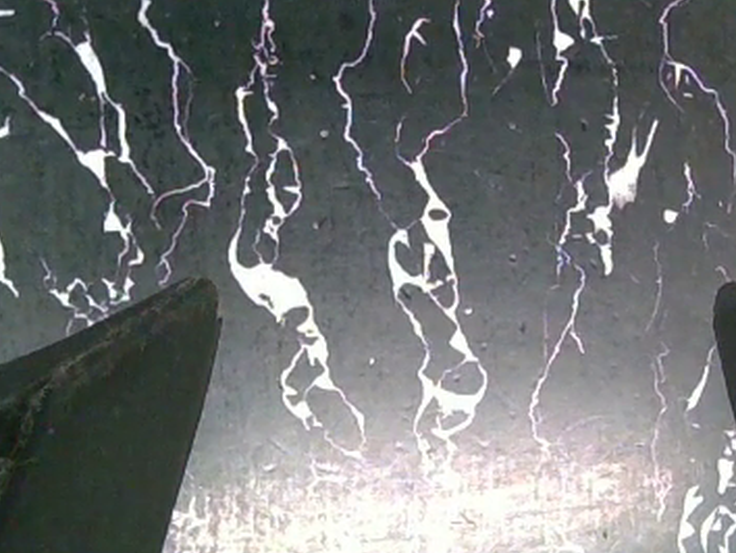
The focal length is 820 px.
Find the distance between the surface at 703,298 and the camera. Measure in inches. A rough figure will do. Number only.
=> 13
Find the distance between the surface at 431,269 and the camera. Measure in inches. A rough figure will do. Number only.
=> 12
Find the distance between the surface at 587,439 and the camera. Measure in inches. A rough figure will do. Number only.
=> 13
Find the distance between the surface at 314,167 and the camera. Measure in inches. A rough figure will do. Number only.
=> 11
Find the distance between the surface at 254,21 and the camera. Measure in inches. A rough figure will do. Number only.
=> 11
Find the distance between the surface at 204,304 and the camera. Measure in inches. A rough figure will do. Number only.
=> 6
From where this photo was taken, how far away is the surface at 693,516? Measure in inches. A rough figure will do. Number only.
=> 13
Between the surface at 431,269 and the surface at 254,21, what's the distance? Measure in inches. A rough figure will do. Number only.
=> 4
